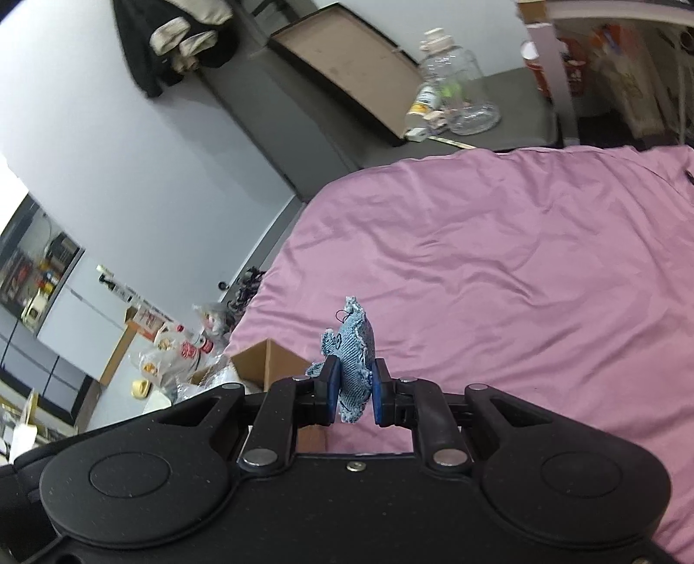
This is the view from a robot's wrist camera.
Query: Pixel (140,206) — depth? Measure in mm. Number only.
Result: 1123
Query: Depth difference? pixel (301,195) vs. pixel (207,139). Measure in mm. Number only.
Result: 418
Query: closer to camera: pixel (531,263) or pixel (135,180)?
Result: pixel (531,263)
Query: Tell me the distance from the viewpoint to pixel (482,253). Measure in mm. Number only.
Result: 361
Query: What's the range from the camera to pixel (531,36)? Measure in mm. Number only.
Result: 296
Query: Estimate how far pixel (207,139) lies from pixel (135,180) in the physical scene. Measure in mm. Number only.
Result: 404
